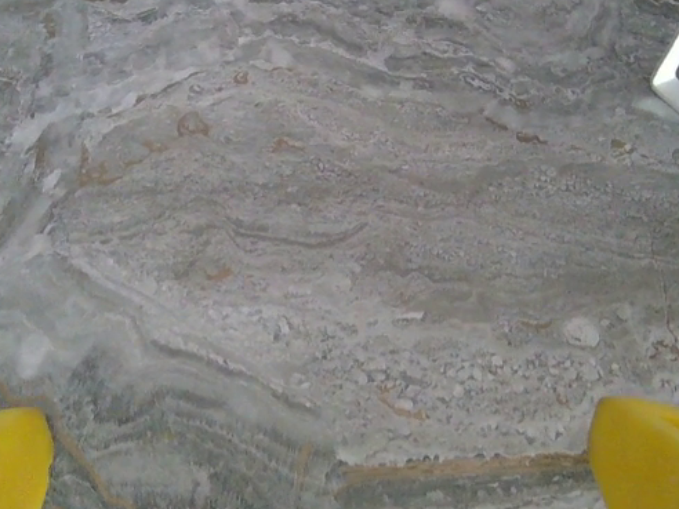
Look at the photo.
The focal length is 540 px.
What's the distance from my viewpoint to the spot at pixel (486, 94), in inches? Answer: I'd say 9.1 inches.
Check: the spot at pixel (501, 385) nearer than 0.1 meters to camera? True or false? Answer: false
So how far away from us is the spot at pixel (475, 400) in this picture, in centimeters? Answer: Its depth is about 16.5 centimeters.
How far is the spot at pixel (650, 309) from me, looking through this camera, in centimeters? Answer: Roughly 18.0 centimeters from the viewpoint.
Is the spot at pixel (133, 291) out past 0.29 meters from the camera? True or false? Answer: false
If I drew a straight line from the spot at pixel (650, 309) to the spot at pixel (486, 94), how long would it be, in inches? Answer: approx 4.2 inches
